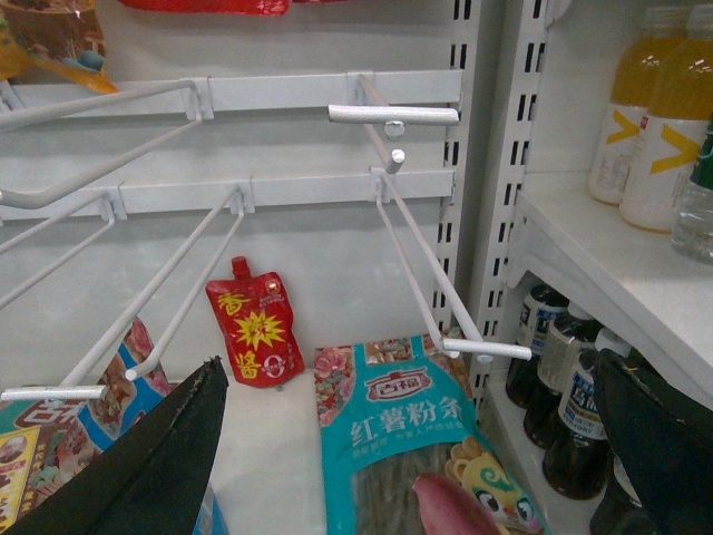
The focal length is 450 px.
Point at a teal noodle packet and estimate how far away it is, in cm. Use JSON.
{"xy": [394, 406], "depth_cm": 49.6}
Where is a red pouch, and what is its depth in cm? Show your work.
Position in the image: (251, 305)
Opposite edges: (223, 332), (291, 309)
Size in the image = sqrt((291 - 223)**2 + (332 - 309)**2) = 72 px
Real size ~ 8.8 cm
Distance = focal length * real size / size in the image = 450 * 8.8 / 72 = 55.0 cm
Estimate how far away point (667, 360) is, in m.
0.29
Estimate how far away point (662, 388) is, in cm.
8.4
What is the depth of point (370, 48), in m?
0.43
